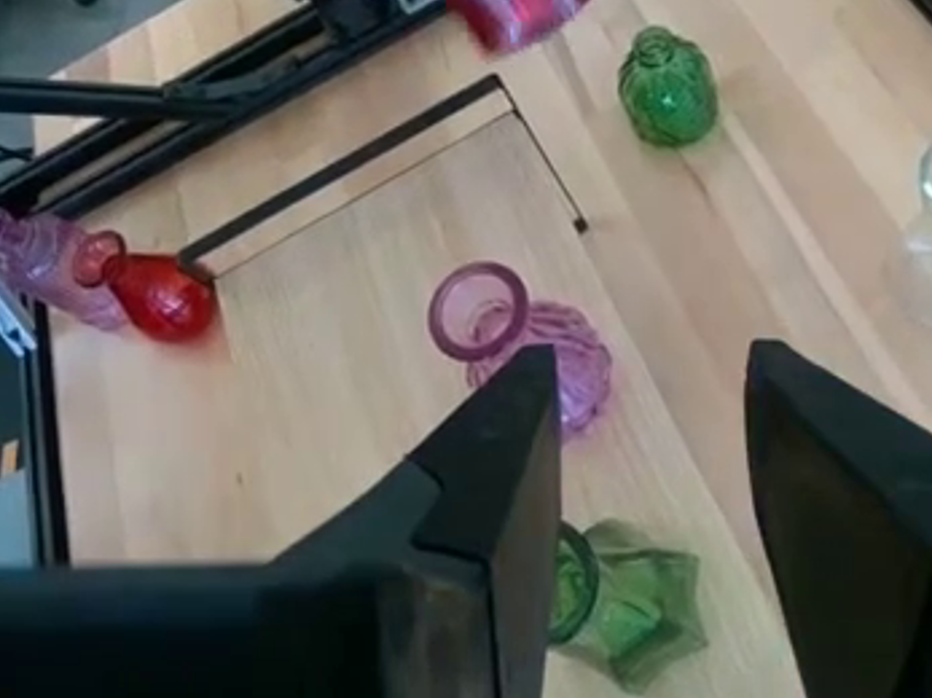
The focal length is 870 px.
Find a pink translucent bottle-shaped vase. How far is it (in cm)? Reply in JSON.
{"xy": [30, 245], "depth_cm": 61.9}
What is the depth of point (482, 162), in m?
0.48
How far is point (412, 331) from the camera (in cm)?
45.2
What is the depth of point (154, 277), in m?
0.63
